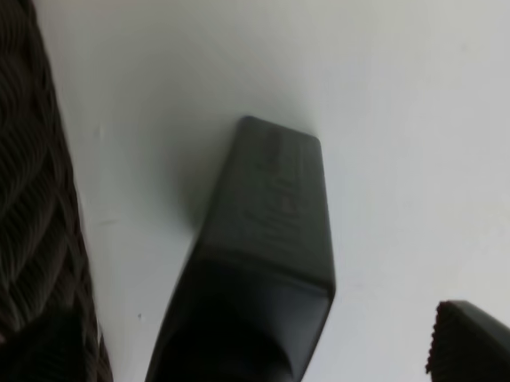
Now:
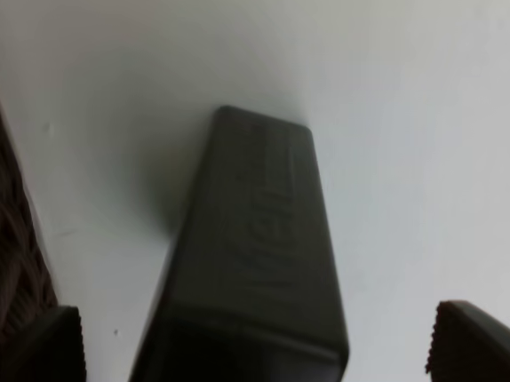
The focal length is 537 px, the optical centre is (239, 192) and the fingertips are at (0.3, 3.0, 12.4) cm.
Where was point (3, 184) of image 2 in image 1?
[58, 173]
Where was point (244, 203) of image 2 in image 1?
[261, 185]
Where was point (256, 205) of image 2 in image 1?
[270, 187]
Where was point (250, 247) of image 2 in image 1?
[264, 214]
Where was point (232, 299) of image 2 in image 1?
[249, 245]
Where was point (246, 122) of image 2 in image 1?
[264, 128]
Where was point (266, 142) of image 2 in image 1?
[281, 144]
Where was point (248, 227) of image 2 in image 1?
[263, 201]
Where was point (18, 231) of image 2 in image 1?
[67, 215]
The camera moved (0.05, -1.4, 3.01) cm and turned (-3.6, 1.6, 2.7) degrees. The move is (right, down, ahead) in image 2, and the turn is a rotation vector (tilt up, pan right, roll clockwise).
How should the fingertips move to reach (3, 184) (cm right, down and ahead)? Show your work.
In image 1: (58, 173)
Lens distortion: small
Without the rotation = (58, 173) rotated by (3.6, -1.6, -2.7) degrees = (39, 148)
Disparity in x = 39 - 3 = 36 px
Pixels from centre = 39 - 239 = -200 px
Depth = (focal length × move right - pixels from centre × move ahead) / disparity = (537 × 0.05 - (-200) × 3.01) / 36 = (26.85 - (-602)) / 36 = 628.85 / 36 = 17.5 cm
Right of the camera = (x - centre x) × depth / focal length = (3 - 239) × 17.5 / 537 = -7.7 cm
Down from the camera = (y - centre y) × depth / focal length = (184 - 192) × 17.5 / 537 = -0.3 cm
From the fingertips = (right, down, depth) - fingertips = (-7.7, -0.3, 17.5) - (0.3, 3.0, 12.4) = (-8.0, -3.3, 5.1) cm
Would the fingertips close on that exact spot? no
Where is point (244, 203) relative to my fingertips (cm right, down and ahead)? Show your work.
In image 1: (261, 185)
Lens distortion: small
Without the rotation = (261, 185) rotated by (3.6, -1.6, -2.7) degrees = (245, 151)
Disparity in y = 151 - 203 = -52 px
Pixels from centre = 151 - 192 = -41 px
Depth = (focal length × move down - pixels from centre × move ahead) / disparity = (537 × (-1.4) - (-41) × 3.01) / (-52) = (-751.8 - (-123.41)) / (-52) = -628.39 / (-52) = 12.1 cm
Right of the camera = (x - centre x) × depth / focal length = (244 - 239) × 12.1 / 537 = 0.1 cm
Down from the camera = (y - centre y) × depth / focal length = (203 - 192) × 12.1 / 537 = 0.2 cm
From the fingertips = (right, down, depth) - fingertips = (0.1, 0.2, 12.1) - (0.3, 3.0, 12.4) = (-0.2, -2.8, -0.3) cm
Would the fingertips close on that exact spot? no
